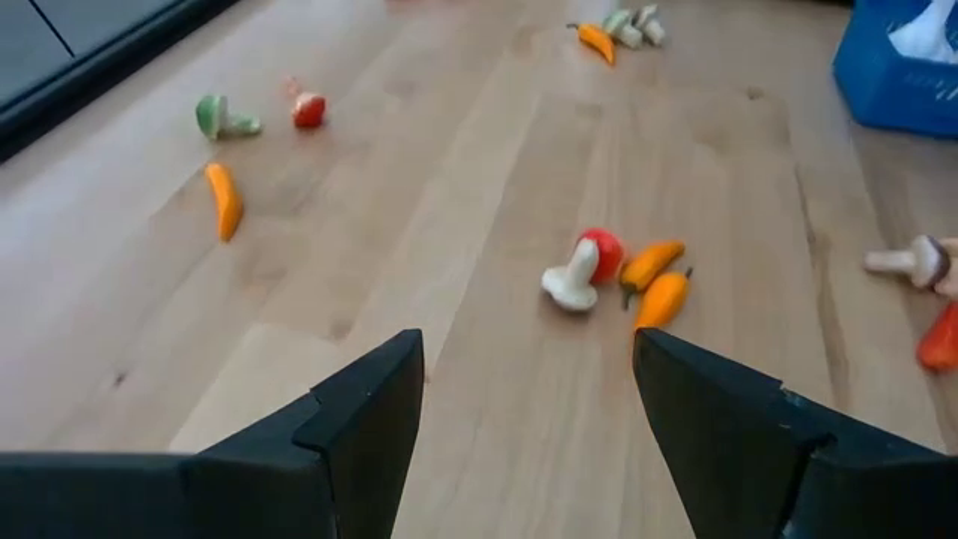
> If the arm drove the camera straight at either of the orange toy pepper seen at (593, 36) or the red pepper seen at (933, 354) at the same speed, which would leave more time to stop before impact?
the orange toy pepper
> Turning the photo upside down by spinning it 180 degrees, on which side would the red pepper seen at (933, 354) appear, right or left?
left
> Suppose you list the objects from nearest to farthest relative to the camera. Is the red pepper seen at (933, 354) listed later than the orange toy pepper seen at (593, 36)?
no
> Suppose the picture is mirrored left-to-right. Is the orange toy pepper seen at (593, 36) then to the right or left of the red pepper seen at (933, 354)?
right
